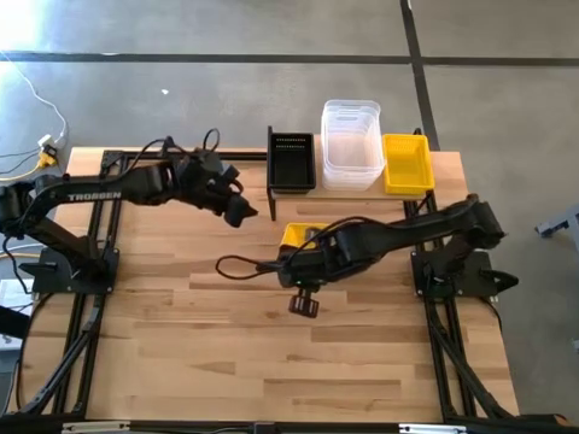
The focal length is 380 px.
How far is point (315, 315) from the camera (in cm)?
73.6
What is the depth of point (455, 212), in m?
0.625
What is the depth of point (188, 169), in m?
0.751
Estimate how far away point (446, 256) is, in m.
0.857
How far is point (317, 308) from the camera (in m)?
0.742
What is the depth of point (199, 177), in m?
0.758
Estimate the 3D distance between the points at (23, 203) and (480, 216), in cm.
81.6
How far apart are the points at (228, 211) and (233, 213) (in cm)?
2.0
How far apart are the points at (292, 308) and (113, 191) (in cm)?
40.1
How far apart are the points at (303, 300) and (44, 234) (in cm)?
52.7
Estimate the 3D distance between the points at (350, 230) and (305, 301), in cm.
19.5
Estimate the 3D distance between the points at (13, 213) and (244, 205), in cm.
41.9
